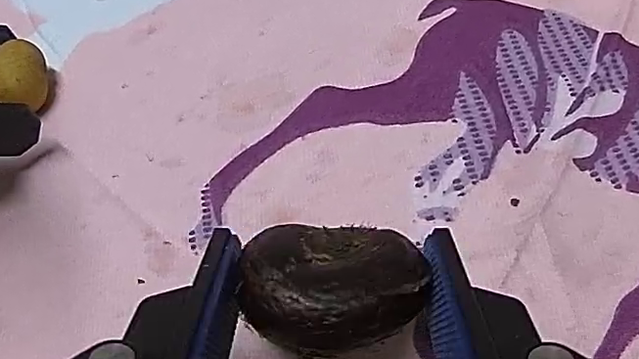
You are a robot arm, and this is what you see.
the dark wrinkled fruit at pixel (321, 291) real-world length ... 3.4 cm.
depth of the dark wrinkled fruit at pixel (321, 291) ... 9.9 cm.
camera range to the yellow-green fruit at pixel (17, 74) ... 18.3 cm.
